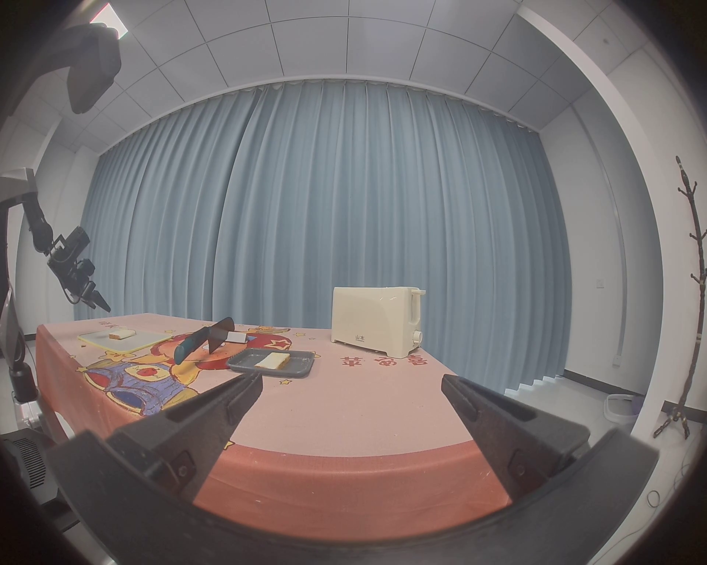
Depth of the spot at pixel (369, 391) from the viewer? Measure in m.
0.269 m.

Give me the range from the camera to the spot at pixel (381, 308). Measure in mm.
439 mm.

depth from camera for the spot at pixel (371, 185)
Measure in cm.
126.0 cm.

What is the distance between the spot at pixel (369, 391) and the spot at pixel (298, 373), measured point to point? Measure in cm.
12.2 cm.

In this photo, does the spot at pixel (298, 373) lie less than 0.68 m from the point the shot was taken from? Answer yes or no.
Yes.

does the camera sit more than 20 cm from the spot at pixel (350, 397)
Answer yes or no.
Yes.

